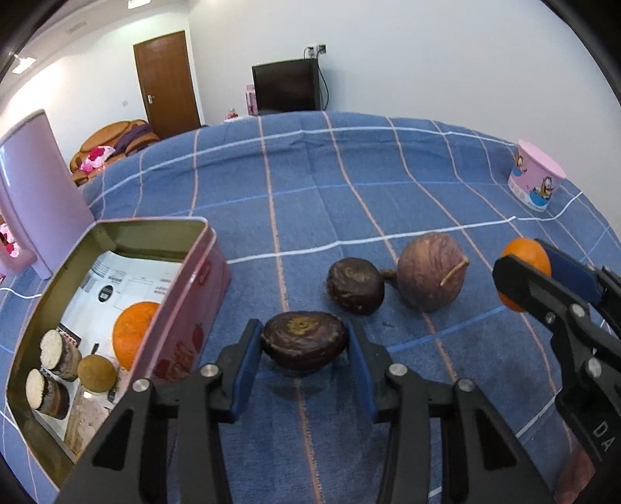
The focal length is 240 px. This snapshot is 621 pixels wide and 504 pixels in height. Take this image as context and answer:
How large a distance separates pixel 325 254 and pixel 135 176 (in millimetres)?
294

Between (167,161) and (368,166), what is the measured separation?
0.864ft

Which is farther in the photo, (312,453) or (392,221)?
(392,221)

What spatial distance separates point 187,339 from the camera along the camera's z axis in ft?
0.377

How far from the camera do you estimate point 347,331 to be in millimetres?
111

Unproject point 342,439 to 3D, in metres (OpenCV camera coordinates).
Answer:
(0.020, 0.087, 0.094)

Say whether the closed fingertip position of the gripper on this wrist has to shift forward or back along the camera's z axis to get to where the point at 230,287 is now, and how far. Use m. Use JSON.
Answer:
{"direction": "forward", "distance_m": 0.034}

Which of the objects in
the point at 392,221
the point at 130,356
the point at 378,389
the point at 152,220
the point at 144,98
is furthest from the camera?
the point at 144,98

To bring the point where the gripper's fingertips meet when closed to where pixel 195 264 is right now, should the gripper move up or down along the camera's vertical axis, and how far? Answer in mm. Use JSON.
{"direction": "up", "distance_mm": 35}

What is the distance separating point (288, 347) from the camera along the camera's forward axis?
100 mm

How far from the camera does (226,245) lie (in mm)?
194

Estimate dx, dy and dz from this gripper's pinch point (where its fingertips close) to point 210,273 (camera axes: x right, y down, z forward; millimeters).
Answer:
(-57, -30, 9)

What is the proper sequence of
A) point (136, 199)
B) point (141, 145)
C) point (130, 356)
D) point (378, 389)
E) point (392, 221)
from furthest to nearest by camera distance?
point (141, 145), point (136, 199), point (392, 221), point (130, 356), point (378, 389)

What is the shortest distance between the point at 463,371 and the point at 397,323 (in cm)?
5.5

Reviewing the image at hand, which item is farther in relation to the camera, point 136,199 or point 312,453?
point 136,199

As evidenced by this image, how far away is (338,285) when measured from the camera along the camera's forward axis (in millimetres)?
134

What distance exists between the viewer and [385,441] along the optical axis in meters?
0.090

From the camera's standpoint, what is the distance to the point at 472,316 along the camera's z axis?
13.3 cm

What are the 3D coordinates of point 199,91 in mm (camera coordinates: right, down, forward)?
(-1742, -2914, 2901)

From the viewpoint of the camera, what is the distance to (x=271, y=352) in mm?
104

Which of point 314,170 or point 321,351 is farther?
point 314,170

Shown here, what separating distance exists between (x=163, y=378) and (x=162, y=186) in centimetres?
25.9

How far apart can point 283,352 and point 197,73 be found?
14.312ft

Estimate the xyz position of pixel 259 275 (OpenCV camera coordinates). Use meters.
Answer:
(-0.032, 0.008, 0.170)

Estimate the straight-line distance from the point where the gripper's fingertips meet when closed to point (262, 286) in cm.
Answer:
4.7

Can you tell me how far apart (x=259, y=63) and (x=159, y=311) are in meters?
2.426

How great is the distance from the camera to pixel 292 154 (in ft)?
0.868
